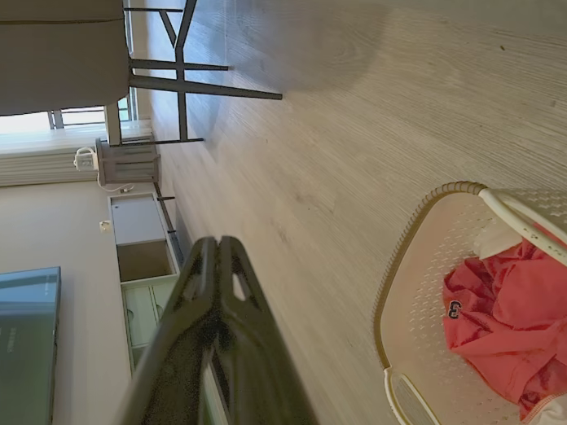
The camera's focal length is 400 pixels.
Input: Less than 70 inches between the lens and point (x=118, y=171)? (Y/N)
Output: N.
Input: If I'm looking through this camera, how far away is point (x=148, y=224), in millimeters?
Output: 2575 millimeters.
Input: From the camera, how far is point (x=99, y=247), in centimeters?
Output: 278.2 centimeters.
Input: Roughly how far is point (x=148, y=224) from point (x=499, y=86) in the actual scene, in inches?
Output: 92.5 inches.
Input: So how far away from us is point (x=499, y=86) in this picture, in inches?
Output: 21.6 inches.
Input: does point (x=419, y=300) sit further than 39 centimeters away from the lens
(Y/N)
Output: Y.
